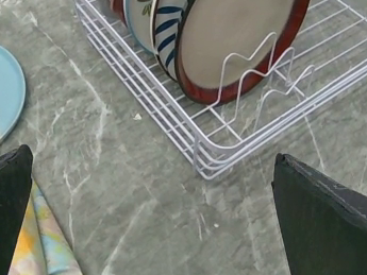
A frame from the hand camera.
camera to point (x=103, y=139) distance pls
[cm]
48.4 centimeters
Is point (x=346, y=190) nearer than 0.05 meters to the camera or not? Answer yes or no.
No
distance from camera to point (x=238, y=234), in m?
0.443 meters
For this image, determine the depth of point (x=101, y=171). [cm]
46.3 centimeters
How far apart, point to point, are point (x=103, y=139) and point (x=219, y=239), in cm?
17.2 centimeters
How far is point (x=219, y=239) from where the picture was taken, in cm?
43.8 centimeters
